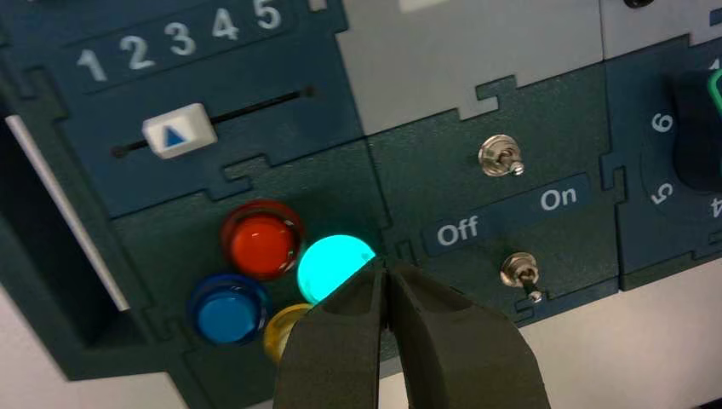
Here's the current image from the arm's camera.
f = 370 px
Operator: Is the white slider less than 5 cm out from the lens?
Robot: no
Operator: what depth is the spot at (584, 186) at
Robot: Its depth is about 15.8 cm.
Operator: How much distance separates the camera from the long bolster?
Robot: I don't see the long bolster anywhere in the frame.
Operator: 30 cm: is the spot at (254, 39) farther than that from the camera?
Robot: no
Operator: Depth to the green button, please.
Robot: Around 14.8 cm.
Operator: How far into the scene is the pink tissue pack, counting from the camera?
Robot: I don't see any pink tissue pack in this image.
